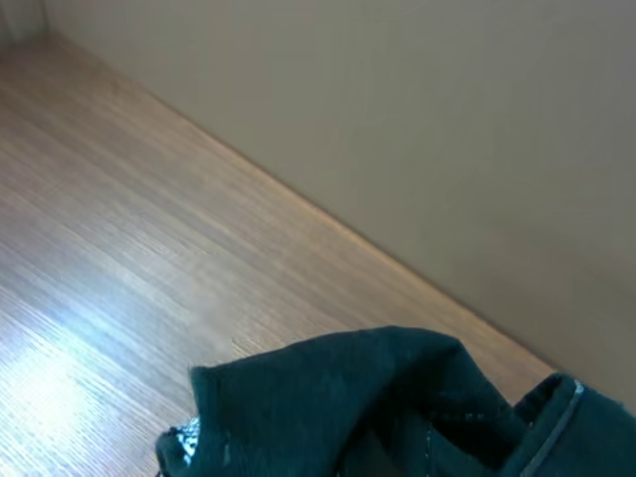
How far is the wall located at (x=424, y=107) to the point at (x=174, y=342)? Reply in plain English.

distance from the wall located at (x=424, y=107) to the point at (x=174, y=342) is roughly 278 millimetres

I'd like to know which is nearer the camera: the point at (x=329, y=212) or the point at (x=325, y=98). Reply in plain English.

Comparing the point at (x=329, y=212) with the point at (x=325, y=98), the nearer to the camera is the point at (x=325, y=98).

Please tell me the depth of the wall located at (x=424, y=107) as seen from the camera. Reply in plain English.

Measured from the camera, the wall located at (x=424, y=107) is 328 millimetres away.

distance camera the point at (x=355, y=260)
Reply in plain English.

The distance between the lens and the point at (x=355, y=260) is 455 millimetres.

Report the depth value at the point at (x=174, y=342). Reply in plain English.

The point at (x=174, y=342) has a depth from the camera of 360 millimetres.

